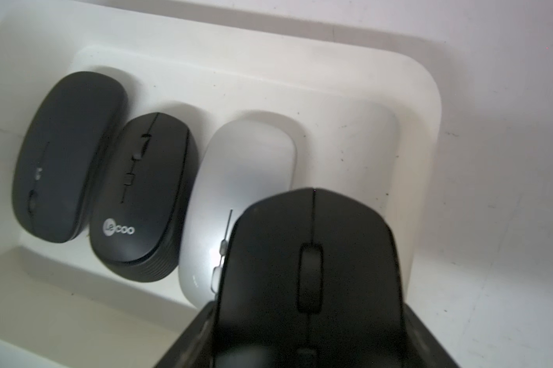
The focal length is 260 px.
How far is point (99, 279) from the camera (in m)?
0.184
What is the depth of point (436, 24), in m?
0.171
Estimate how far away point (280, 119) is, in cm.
17.7
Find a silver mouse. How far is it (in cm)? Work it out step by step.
Pixel: (244, 177)
Edge pixels: (179, 264), (276, 128)
Size in pixels = √((276 - 179)² + (264 - 128)²) = 167 px
Real size ≈ 9.9 cm
Distance = focal length · real size / size in pixels = 260 · 9.9 / 167 = 15.4 cm
